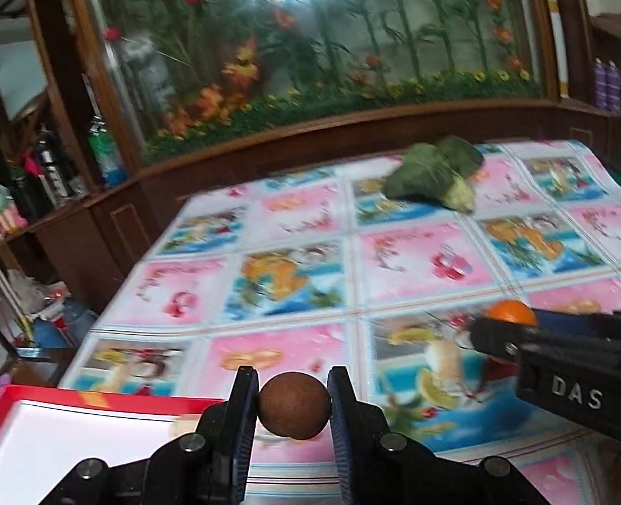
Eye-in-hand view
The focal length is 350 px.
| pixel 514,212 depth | 0.39 metres |
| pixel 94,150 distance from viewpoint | 1.22 metres |
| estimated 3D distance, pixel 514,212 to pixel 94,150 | 1.48 metres |
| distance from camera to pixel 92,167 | 1.31 metres |
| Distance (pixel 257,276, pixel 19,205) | 1.56 metres |
